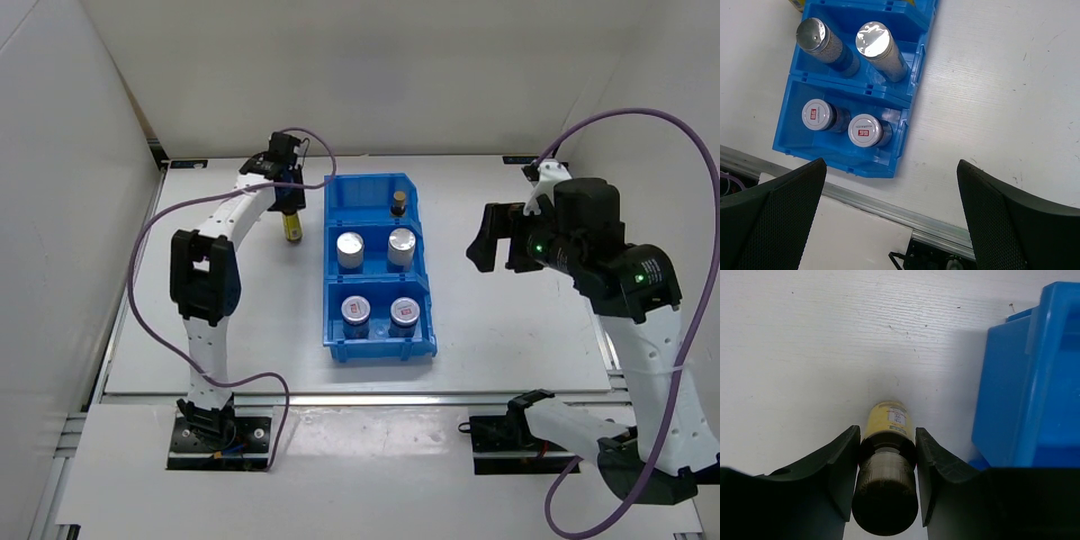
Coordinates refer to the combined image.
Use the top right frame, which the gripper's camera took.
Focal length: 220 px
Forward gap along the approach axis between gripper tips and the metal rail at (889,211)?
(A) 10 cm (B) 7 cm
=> (A)
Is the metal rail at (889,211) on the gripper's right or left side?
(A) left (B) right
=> (A)
